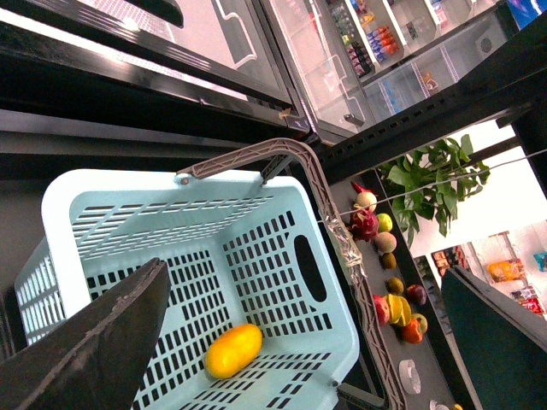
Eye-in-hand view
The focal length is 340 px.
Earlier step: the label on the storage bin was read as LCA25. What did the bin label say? LCA25
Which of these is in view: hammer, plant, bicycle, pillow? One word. Plant
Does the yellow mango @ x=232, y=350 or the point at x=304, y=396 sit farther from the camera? The yellow mango @ x=232, y=350
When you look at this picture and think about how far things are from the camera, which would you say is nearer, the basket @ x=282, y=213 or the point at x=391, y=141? The basket @ x=282, y=213
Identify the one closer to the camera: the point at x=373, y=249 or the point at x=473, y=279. The point at x=473, y=279
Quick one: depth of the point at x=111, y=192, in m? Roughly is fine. 0.28 m
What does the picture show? A tilted view of a pale slatted basket holding one yellow-orange fruit, with more fruit, a leafy green plant and colourful packets nearby.
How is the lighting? Bright, with darker areas at left
